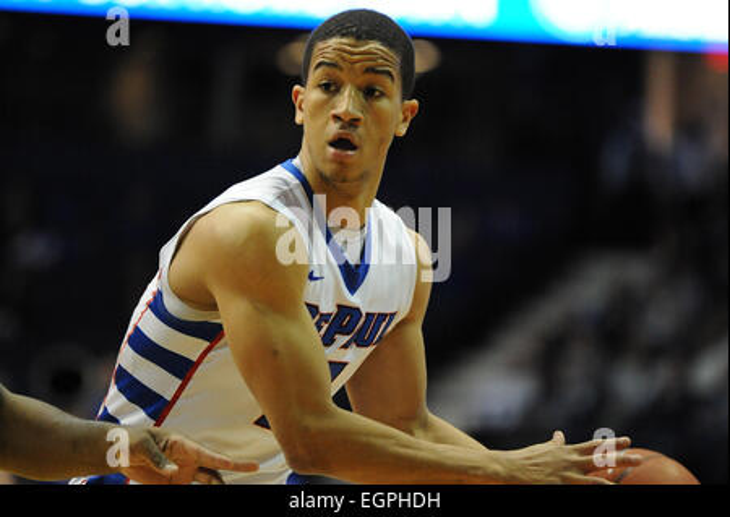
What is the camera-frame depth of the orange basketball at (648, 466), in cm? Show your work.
Opposite edges: (595, 473), (692, 473)
True span parallel to the image plane ≈ 33.5 cm
Span in the image = 692 - 595 = 97 px
Focal length ≈ 2050 px
Distance = focal length * true span / span in the image = 2050 * 33.5 / 97 = 708.0 cm
